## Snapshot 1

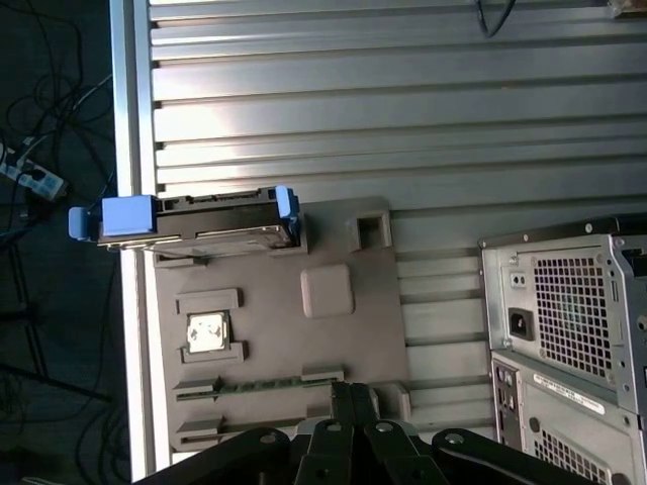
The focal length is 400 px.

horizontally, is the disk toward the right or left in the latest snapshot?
left

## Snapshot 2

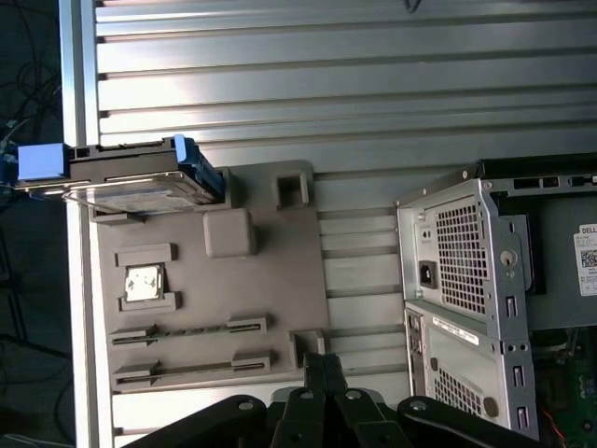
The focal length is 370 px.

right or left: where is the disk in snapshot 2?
left

